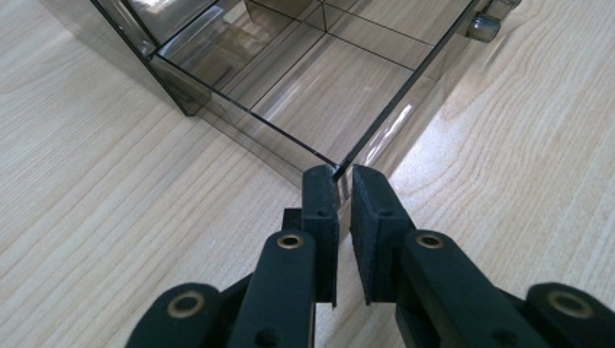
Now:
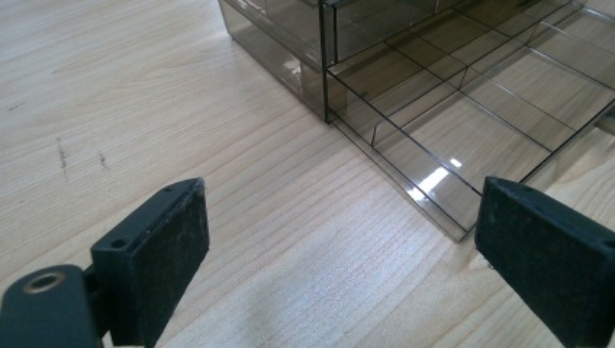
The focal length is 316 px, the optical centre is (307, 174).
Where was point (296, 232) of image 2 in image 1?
[169, 257]
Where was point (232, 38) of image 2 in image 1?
[77, 38]
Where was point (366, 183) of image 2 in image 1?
[240, 177]
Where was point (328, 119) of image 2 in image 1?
[189, 112]
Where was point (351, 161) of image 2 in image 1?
[223, 154]
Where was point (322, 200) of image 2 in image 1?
[194, 211]
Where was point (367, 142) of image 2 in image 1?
[237, 128]
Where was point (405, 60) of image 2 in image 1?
[272, 15]
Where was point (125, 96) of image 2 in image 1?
out of view
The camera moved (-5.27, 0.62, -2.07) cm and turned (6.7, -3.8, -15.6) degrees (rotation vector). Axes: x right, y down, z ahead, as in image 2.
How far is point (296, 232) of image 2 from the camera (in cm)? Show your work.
Same point in image 1: (169, 257)
Lens distortion: small
Without the rotation = (169, 257) rotated by (-6.7, 3.8, 15.6) degrees = (167, 256)
Disparity in x = 167 - 296 = -129 px
Pixels from centre = 167 - 307 = -140 px
Depth = (focal length · move right - pixels from centre · move ahead) / disparity = (316 · (-5.27) - (-140) · (-2.07)) / (-129) = (-1665.32 - 289.8) / (-129) = -1955.12 / (-129) = 15.2 cm
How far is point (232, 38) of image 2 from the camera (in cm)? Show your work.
Same point in image 1: (77, 38)
Lens distortion: small
Without the rotation = (77, 38) rotated by (-6.7, 3.8, 15.6) degrees = (153, 36)
Disparity in x = 153 - 232 = -79 px
Pixels from centre = 153 - 307 = -154 px
Depth = (focal length · move right - pixels from centre · move ahead) / disparity = (316 · (-5.27) - (-154) · (-2.07)) / (-79) = (-1665.32 - 318.78) / (-79) = -1984.1 / (-79) = 25.1 cm
